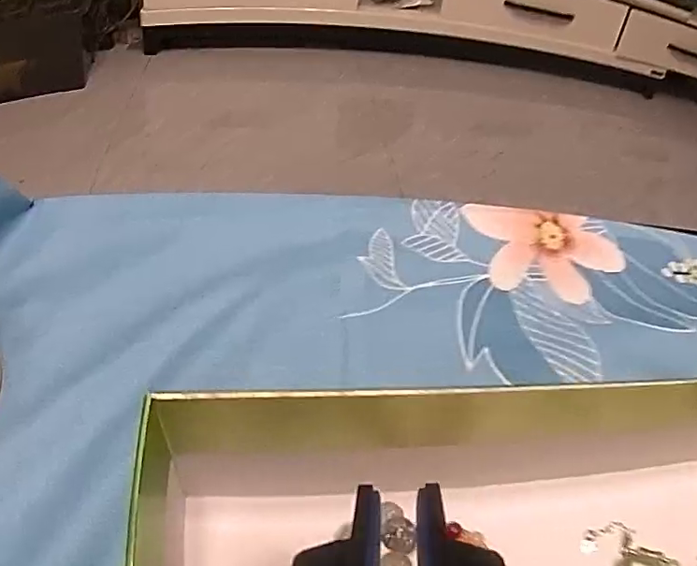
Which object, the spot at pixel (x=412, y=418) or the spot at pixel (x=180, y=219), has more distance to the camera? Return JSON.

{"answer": "spot at pixel (x=180, y=219)"}

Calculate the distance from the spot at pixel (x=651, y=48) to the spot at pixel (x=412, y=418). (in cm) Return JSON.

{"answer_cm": 195.3}

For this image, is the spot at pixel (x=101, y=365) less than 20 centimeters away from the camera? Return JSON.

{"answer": false}

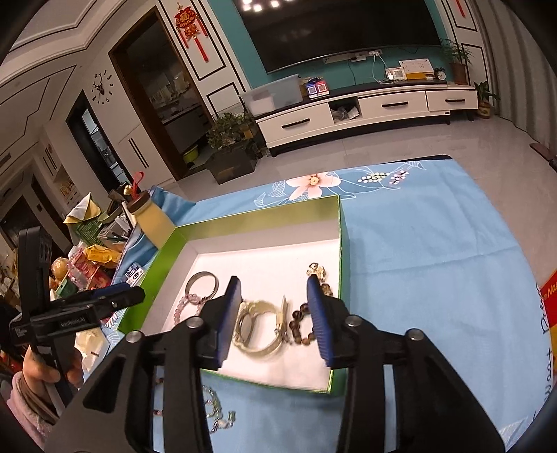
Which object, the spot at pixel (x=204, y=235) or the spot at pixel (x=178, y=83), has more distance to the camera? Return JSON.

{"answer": "spot at pixel (x=178, y=83)"}

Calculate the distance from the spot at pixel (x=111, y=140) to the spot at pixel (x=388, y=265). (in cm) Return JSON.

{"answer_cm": 344.9}

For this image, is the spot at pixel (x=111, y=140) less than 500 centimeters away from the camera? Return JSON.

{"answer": true}

